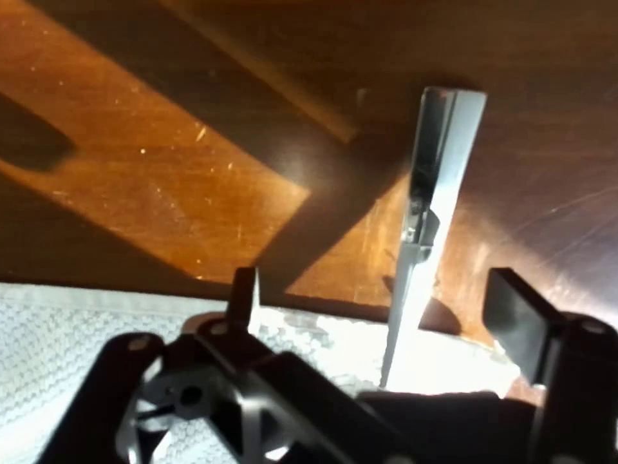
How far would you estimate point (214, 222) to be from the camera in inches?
6.44

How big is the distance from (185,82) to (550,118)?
113 millimetres

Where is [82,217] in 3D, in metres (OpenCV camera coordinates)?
(-0.079, -0.005, 0.161)

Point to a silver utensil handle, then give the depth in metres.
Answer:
(440, 180), 0.158 metres

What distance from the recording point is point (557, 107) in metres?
0.149

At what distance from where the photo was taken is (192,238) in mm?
166

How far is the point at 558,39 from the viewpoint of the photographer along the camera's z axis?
0.461 feet

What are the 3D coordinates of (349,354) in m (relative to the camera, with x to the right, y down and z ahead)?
(0.016, 0.050, 0.191)

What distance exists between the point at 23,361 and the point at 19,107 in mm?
104

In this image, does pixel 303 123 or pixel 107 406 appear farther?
pixel 303 123

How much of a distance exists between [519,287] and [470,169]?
1.60 inches

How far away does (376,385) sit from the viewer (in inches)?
7.84

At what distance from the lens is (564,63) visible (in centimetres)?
14.4

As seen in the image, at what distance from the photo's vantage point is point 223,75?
0.141 meters

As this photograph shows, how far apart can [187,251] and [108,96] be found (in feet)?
0.189

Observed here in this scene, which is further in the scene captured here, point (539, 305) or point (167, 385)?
point (539, 305)

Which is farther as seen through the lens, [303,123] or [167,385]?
[303,123]

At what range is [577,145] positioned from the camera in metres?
0.155
